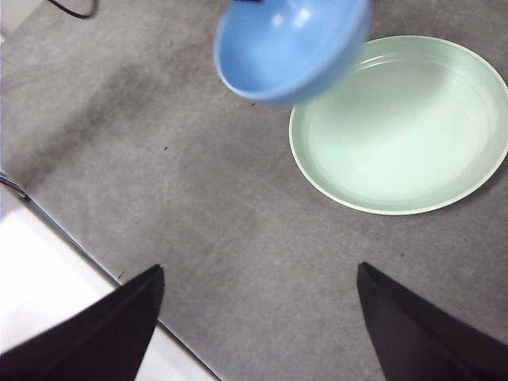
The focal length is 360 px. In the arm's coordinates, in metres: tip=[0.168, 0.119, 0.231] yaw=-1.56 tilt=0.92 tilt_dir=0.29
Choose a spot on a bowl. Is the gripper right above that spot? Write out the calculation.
Bowl: at (289, 48)
Where the gripper would land: (344, 341)
Gap right in the picture: about -0.019 m
Gap up in the picture: about 0.280 m
Picture right, in the arm's axes = (cos(yaw), sin(yaw)) = (cos(-1.56), sin(-1.56)) = (0.011, -1.000)
Picture up, in the arm's axes = (-sin(yaw), cos(yaw)) = (1.000, 0.011)
Move = gap right * picture right + gap up * picture up = -0.019 * (0.011, -1.000) + 0.280 * (1.000, 0.011) = (0.280, 0.022) m
New position = tip + move = (0.168, 0.119) + (0.280, 0.022) = (0.448, 0.141) m
Distance to move = sqrt(0.280^2 + 0.022^2) = 0.281 m
Lined up (within 0.02 m)? 0.281 >= 0.02, so no
